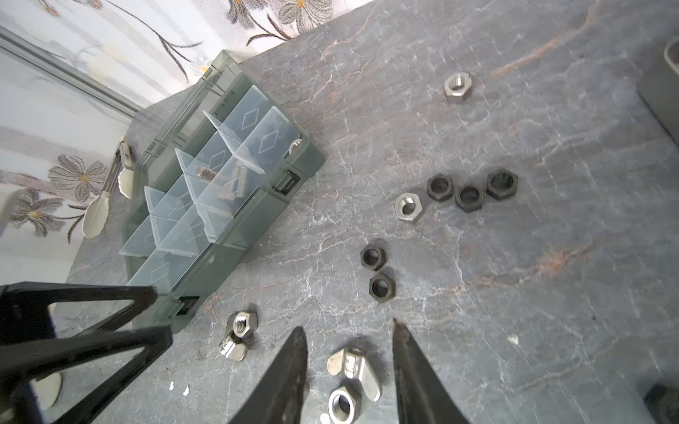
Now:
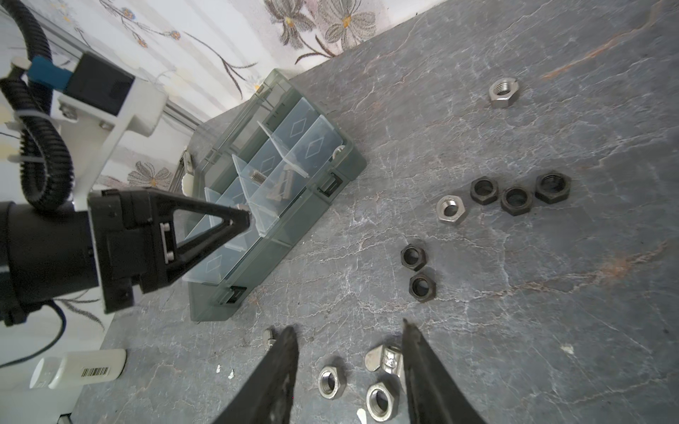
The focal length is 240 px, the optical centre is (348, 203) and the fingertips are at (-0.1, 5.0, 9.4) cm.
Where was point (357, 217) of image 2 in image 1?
[317, 216]
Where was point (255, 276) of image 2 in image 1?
[208, 283]
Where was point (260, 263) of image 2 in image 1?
[213, 269]
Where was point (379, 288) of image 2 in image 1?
[341, 290]
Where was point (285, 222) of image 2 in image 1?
[238, 224]
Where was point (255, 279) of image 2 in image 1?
[208, 286]
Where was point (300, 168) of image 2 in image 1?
[254, 164]
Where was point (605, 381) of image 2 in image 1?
[544, 367]
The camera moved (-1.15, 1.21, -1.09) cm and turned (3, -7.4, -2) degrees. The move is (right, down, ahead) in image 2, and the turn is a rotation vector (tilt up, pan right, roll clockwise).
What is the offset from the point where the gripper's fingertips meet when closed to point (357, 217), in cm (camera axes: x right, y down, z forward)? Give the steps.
In image 1: (317, 216)
Lens distortion: small
Corrected for the turn = (317, 216) rotated by (-3, 7.4, 2) degrees = (347, 228)
Parallax in y = 228 - 217 = 11 px
Pixels from centre = 228 - 203 = 25 px
Depth = (focal length * move down - pixels from centre * move ahead) / parallax = (240 * 1.21 - 25 * (-1.09)) / 11 = (290.4 - (-27.25)) / 11 = 317.65 / 11 = 28.9 cm
Right of the camera = (x - centre x) * depth / focal length = (357 - 348) * 28.9 / 240 = 1.1 cm
Down from the camera = (y - centre y) * depth / focal length = (217 - 203) * 28.9 / 240 = 1.7 cm
From the fingertips = (right, down, depth) - fingertips = (1.1, 1.7, 28.9) - (-0.1, 5.0, 9.4) = (1.2, -3.3, 19.5) cm
Between the fingers? no
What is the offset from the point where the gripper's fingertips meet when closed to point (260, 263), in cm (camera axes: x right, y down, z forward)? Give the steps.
In image 1: (213, 269)
Lens distortion: small
Corrected for the turn = (213, 269) rotated by (-3, 7.4, 2) degrees = (247, 274)
Parallax in x = 247 - 260 = -13 px
Pixels from centre = 247 - 348 = -101 px
Depth = (focal length * move right - pixels from centre * move ahead) / parallax = (240 * (-1.15) - (-101) * (-1.09)) / (-13) = (-276 - 110.09) / (-13) = -386.09 / (-13) = 29.7 cm
Right of the camera: about -10.8 cm
Down from the camera: about 6.9 cm
From the fingertips = (right, down, depth) - fingertips = (-10.8, 6.9, 29.7) - (-0.1, 5.0, 9.4) = (-10.7, 1.9, 20.3) cm
Between the fingers? no
